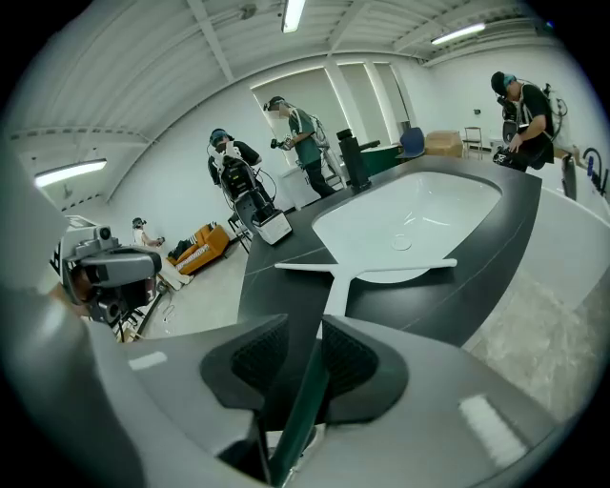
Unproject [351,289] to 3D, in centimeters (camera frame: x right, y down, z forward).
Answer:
(5.7, 5.4, 16.5)

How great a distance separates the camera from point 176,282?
2354 mm

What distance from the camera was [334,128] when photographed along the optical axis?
2451mm

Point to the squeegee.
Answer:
[367,269]

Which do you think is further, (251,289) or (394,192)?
(394,192)

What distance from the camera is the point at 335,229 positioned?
322 millimetres

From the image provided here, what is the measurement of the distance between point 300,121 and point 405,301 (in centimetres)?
185.4

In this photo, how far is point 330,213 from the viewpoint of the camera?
37.1cm

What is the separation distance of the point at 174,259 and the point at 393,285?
12.728 ft

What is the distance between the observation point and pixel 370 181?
425 millimetres

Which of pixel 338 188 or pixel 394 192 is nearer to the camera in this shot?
pixel 394 192

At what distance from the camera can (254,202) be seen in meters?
0.33

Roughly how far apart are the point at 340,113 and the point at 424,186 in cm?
319.9

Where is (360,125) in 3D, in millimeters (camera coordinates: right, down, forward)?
(1177, -2478, 2382)

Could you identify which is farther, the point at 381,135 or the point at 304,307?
the point at 381,135

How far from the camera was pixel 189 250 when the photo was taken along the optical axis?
2.54 metres

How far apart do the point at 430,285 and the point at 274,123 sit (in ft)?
10.39

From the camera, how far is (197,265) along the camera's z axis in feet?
7.88
